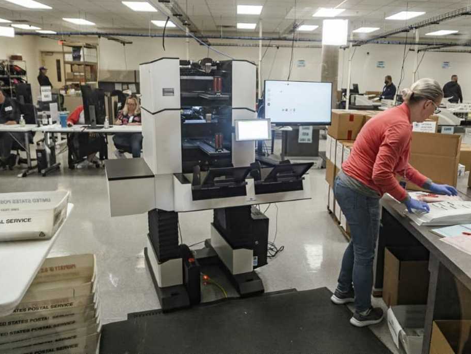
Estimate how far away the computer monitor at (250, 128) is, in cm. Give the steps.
Edges: (234, 130), (271, 129)
Physical size: about 22.4 cm
Size in the image = sqrt((271 - 234)^2 + (130 - 129)^2) = 37 px
Focal length: about 370 px
Distance from the camera = focal length * physical size / size in the image = 370 * 22.4 / 37 = 224.0 cm
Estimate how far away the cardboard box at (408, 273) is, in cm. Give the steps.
Edges: (404, 248), (404, 305)
Physical size: about 32.5 cm
Size in the image = 305 - 248 = 57 px
Distance from the camera = focal length * physical size / size in the image = 370 * 32.5 / 57 = 211.0 cm
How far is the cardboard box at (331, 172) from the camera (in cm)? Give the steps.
Edges: (330, 160), (329, 186)
Physical size: about 25.5 cm
Size in the image = sqrt((330 - 329)^2 + (186 - 160)^2) = 26 px
Distance from the camera = focal length * physical size / size in the image = 370 * 25.5 / 26 = 362.9 cm
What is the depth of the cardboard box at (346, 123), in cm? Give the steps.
Edges: (331, 121), (365, 121)
Physical size: about 31.2 cm
Size in the image = 365 - 331 = 34 px
Distance from the camera = focal length * physical size / size in the image = 370 * 31.2 / 34 = 339.5 cm
